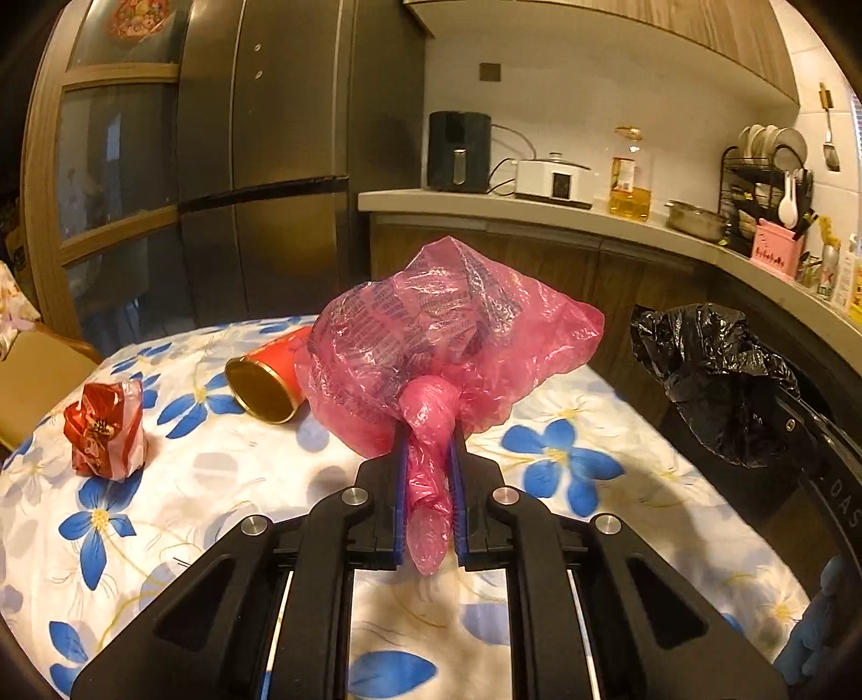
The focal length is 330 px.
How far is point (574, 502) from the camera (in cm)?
19.6
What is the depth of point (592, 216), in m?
0.682
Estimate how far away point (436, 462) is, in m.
0.099
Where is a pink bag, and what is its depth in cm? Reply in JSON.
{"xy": [447, 334], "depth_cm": 11.6}
